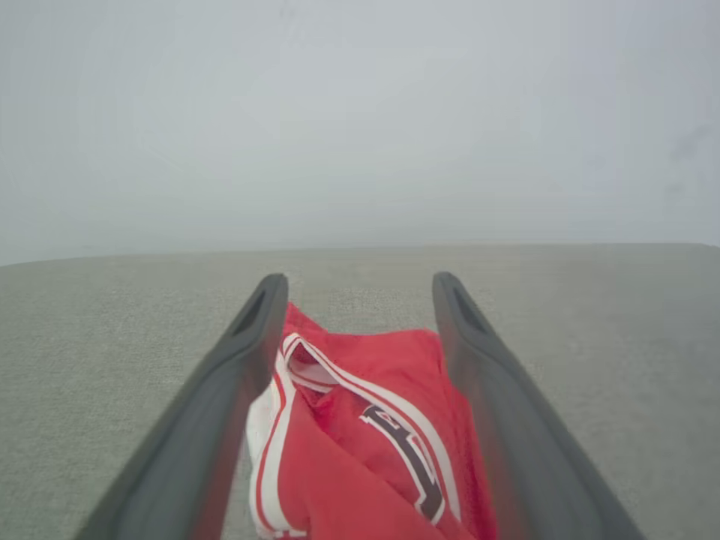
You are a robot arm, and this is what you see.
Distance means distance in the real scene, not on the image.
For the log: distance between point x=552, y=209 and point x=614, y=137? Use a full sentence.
The segment joining point x=552, y=209 and point x=614, y=137 has a length of 6.3 in.
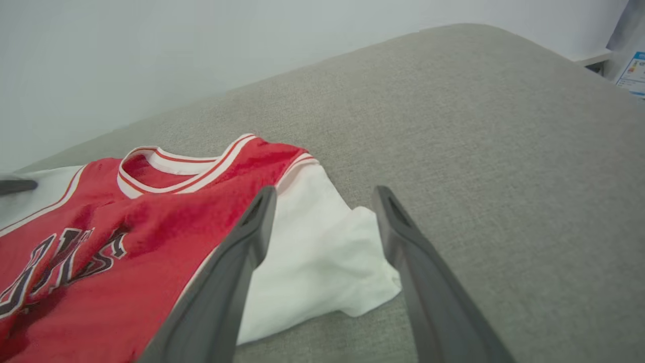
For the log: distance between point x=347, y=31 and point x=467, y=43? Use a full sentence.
The segment joining point x=347, y=31 and point x=467, y=43 has a length of 11.5 in.
